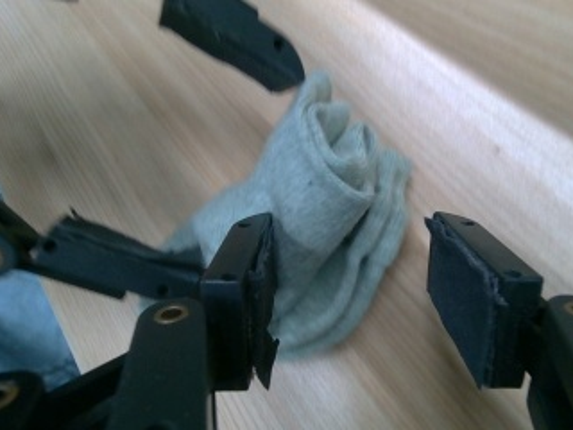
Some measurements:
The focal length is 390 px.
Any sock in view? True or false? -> True.
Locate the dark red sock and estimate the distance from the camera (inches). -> Not visible.
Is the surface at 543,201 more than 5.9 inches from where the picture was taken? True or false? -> False.
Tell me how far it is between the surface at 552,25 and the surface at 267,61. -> Roughly 3.6 inches.
